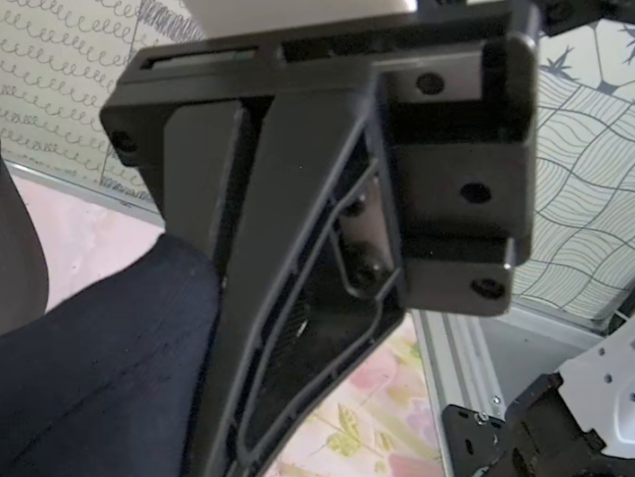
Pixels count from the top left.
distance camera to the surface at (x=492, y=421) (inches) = 25.8
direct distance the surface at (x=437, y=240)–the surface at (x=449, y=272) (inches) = 0.3
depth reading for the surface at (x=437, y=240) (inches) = 6.3
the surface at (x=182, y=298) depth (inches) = 4.4
